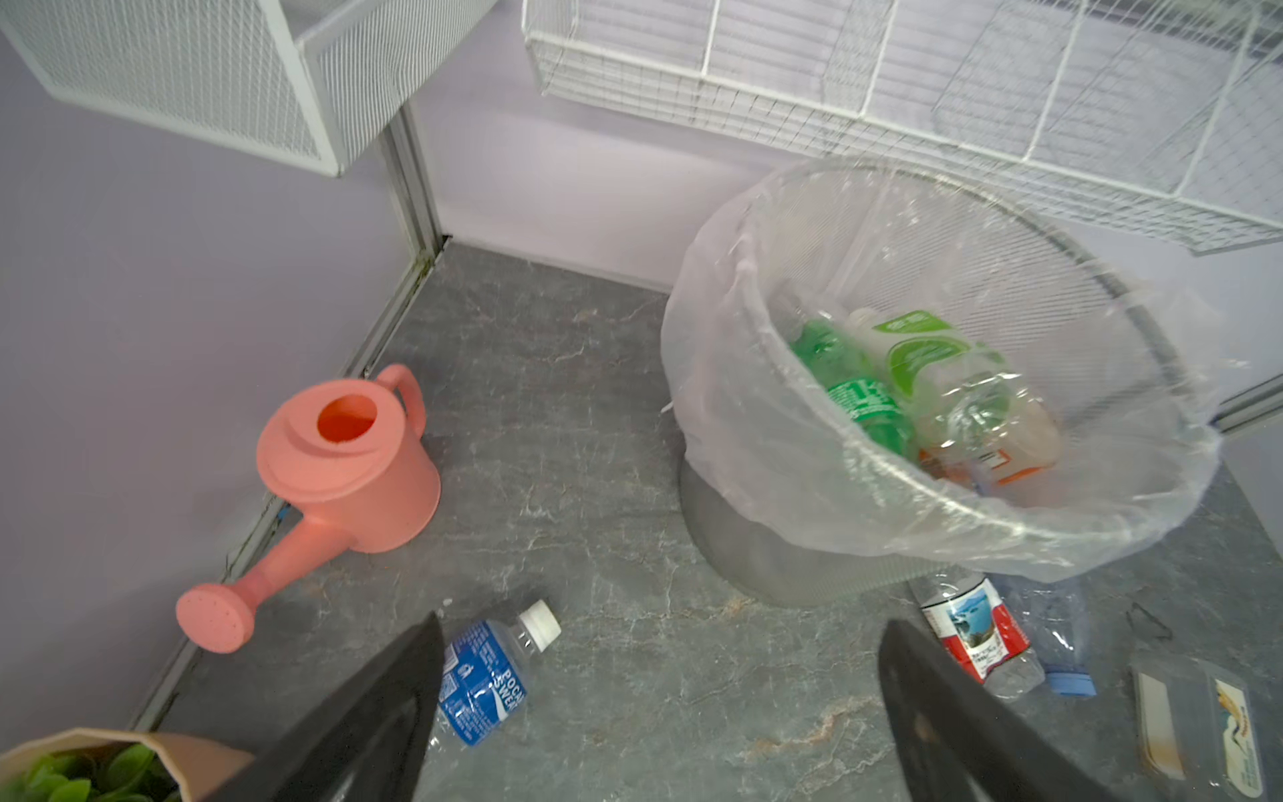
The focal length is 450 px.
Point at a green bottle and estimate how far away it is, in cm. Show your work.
Pixel: (835, 360)
Edges: (804, 322), (915, 458)
Size in pixels = sqrt((915 - 804)^2 + (458 - 322)^2) = 176 px
Actual size ≈ 11.8 cm
Depth = focal length * actual size / size in pixels = 450 * 11.8 / 176 = 30.2 cm
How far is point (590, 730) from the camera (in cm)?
35.7
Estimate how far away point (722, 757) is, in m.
0.360
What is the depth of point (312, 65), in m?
0.199
